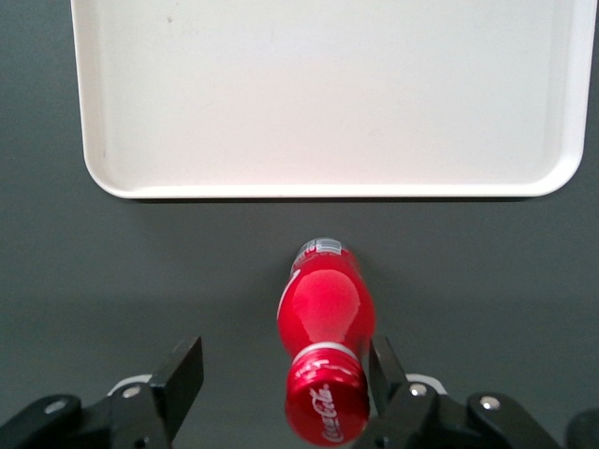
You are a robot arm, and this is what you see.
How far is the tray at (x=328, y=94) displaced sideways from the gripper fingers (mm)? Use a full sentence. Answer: I need to move sideways to line up with the tray at (x=328, y=94), and the move is 28 mm to the right.
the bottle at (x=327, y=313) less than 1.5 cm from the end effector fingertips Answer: No.
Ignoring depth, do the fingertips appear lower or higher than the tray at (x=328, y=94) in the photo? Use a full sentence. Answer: The fingertips are lower in the photo.
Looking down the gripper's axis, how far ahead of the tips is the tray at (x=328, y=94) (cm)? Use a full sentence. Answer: The approach-axis offset between the TCP and the tray at (x=328, y=94) is 14.1 cm.
